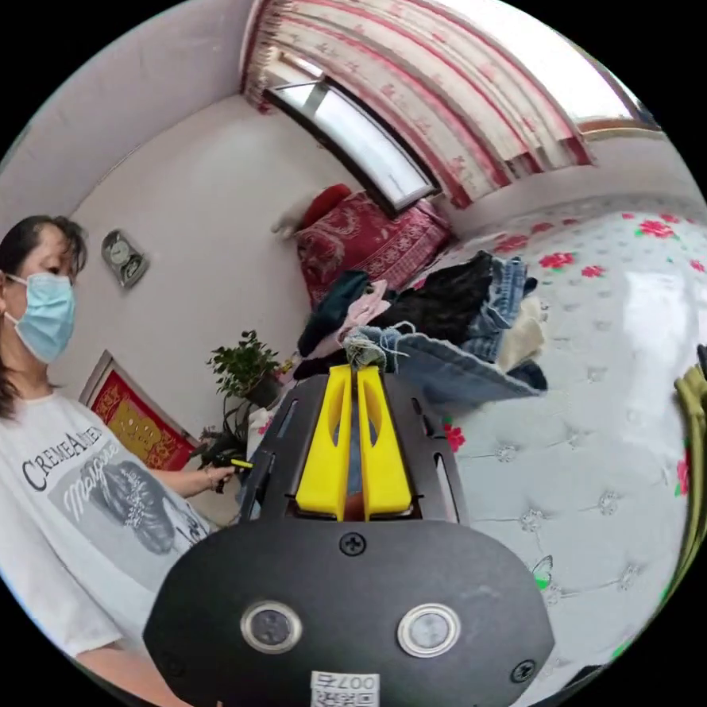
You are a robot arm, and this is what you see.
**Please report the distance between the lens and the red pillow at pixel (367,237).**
1172 millimeters

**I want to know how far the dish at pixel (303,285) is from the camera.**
no dish visible

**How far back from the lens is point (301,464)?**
67 millimeters

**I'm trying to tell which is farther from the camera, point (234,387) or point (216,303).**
point (216,303)

